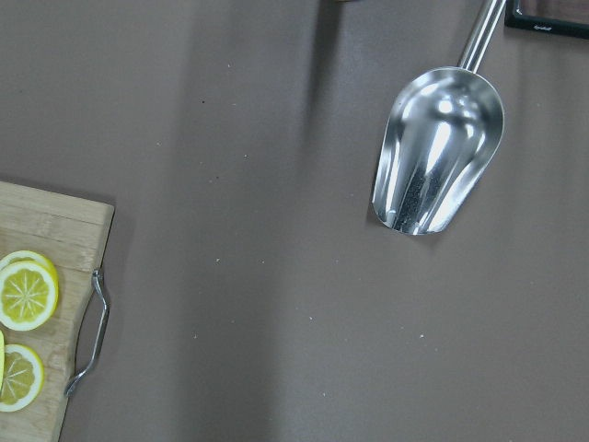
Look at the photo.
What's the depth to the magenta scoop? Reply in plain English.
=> No magenta scoop in view, so I can't say.
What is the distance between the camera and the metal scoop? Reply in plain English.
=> Around 0.385 m.
